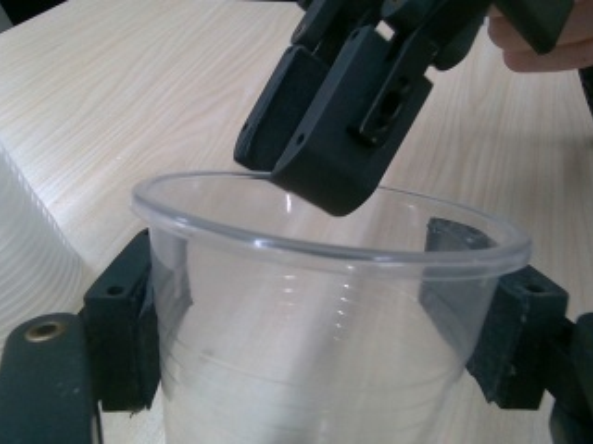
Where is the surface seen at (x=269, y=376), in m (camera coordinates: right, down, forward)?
(-0.004, 0.024, 0.062)

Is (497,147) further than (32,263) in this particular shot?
Yes

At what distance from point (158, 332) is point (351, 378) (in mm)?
37

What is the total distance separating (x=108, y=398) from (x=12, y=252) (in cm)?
11.6

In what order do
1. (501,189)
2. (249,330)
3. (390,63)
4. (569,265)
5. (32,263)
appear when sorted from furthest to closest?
(501,189), (569,265), (32,263), (390,63), (249,330)

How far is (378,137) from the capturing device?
3.81 inches

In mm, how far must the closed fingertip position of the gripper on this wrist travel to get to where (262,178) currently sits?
23

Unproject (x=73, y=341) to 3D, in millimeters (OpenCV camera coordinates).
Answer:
(-35, 19, 60)

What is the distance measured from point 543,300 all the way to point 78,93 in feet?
1.218

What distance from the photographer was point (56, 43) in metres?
0.420

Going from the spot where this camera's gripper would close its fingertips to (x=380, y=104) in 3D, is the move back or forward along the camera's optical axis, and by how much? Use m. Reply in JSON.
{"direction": "back", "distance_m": 0.018}

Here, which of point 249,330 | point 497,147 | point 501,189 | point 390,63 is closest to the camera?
point 249,330

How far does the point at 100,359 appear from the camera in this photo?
0.224ft

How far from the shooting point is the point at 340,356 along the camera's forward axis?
6.1 centimetres

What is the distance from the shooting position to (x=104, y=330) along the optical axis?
67 millimetres

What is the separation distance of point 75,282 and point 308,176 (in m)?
0.149

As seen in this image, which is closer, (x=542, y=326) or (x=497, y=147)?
(x=542, y=326)

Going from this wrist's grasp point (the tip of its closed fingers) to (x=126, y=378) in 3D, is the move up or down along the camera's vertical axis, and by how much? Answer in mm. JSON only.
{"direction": "down", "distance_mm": 20}

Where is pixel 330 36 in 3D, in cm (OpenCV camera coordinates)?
(1.1, -6.3, 13.8)

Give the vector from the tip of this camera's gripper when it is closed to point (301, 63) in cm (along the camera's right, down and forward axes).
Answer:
(0.0, -5.7, 1.3)

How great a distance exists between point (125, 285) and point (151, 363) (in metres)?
0.016

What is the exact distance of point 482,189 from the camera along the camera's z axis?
0.226 meters

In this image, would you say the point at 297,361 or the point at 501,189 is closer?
the point at 297,361

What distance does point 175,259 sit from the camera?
64 mm

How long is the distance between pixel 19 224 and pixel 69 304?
4.7 cm

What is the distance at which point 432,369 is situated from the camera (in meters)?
0.067

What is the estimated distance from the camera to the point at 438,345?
0.215 feet
